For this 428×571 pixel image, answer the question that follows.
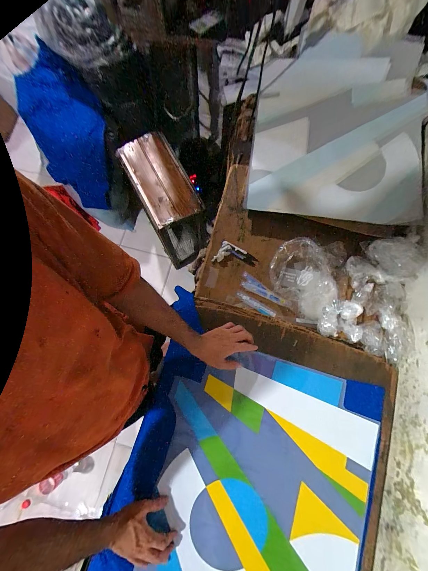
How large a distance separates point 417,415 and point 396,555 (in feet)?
1.012

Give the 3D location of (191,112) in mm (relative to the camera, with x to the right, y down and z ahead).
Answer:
(-155, -1150, 1476)

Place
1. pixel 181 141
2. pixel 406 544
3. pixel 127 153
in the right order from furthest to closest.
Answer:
1. pixel 181 141
2. pixel 127 153
3. pixel 406 544

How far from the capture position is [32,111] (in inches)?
42.16

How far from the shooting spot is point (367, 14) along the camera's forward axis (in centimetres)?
73.7

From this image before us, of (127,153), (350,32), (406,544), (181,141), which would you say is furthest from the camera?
(181,141)

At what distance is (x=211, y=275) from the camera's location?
0.654m

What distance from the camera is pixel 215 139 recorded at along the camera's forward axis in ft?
5.687

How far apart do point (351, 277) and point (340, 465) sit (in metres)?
0.498

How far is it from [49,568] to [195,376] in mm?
381

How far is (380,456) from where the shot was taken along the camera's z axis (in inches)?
20.79

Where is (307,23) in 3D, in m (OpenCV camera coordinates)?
(0.288, -0.809, 0.718)

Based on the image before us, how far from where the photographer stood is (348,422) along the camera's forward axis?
1.778ft

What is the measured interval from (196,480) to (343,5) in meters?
1.407

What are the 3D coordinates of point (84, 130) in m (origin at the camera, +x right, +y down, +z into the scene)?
(-0.697, -0.820, 1.140)

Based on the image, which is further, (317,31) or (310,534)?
(317,31)

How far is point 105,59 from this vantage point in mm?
957

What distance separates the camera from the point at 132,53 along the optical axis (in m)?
1.023

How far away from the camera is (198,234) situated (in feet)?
4.029

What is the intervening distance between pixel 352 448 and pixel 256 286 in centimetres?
48.0

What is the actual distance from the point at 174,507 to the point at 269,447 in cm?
27.0

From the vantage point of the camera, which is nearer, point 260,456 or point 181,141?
point 260,456

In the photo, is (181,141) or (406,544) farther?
(181,141)
